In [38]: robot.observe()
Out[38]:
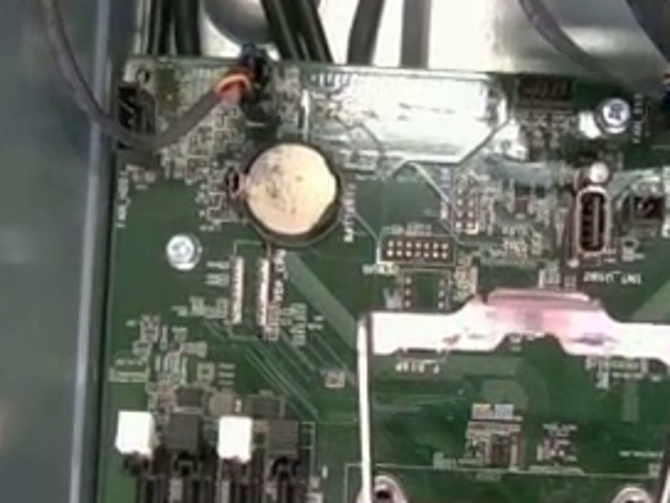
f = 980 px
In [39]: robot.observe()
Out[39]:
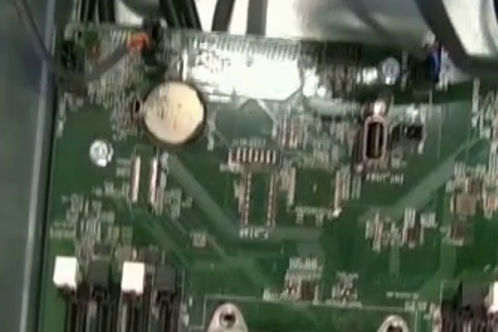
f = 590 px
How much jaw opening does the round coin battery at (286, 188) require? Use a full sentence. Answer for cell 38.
A grasp on the round coin battery at (286, 188) requires a jaw opening of about 2.1cm.

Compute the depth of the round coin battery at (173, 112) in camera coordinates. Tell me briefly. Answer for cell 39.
The round coin battery at (173, 112) sits 19.1cm from the camera.

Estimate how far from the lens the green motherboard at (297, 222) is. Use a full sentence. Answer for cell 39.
As far as I can tell, the green motherboard at (297, 222) is 19.8cm from the camera.

